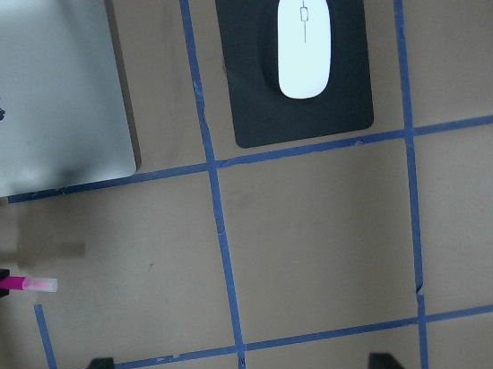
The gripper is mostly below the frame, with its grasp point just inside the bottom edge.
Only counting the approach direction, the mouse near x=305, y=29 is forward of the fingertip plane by 12 inches.
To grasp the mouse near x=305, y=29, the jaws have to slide right.
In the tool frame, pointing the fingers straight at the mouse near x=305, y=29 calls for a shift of 4 inches to the right and 9 inches up.
